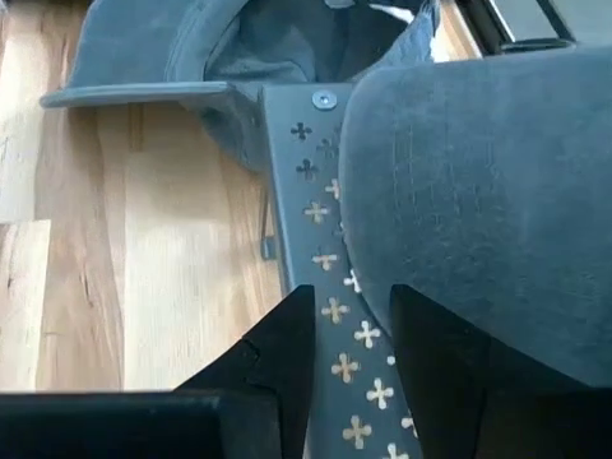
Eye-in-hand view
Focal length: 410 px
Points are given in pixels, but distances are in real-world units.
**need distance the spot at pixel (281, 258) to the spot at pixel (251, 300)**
Around 0.138 m

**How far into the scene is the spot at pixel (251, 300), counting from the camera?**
Around 0.256 m

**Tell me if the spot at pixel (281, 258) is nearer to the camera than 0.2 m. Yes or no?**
Yes

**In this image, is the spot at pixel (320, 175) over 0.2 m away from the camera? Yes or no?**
No

